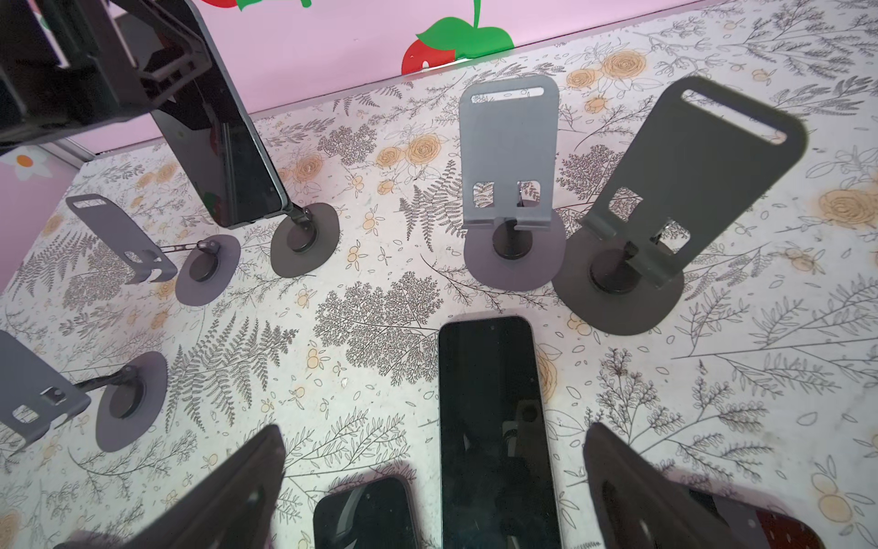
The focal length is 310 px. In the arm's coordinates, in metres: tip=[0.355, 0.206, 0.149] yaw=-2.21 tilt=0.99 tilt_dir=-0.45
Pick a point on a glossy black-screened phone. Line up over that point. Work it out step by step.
Glossy black-screened phone: at (498, 492)
Where the gripper would land: (484, 444)
Gap right in the picture ≈ 0.006 m
Gap up in the picture ≈ -0.025 m
Picture right, in the arm's axes = (cos(yaw), sin(yaw)) = (cos(-2.21), sin(-2.21)) = (-0.597, -0.803)
Picture up, in the arm's axes = (-sin(yaw), cos(yaw)) = (0.803, -0.597)
Move = gap right × picture right + gap up × picture up = 0.006 × (-0.597, -0.803) + (-0.025) × (0.803, -0.597) = (-0.024, 0.010) m
Target = tip + move = (0.355, 0.206) + (-0.024, 0.010) = (0.331, 0.216) m
Length of the move = √((-0.024)² + 0.010²) = 0.026 m
Lined up to begin with (within 0.02 m)? 0.026 ≥ 0.02, so no
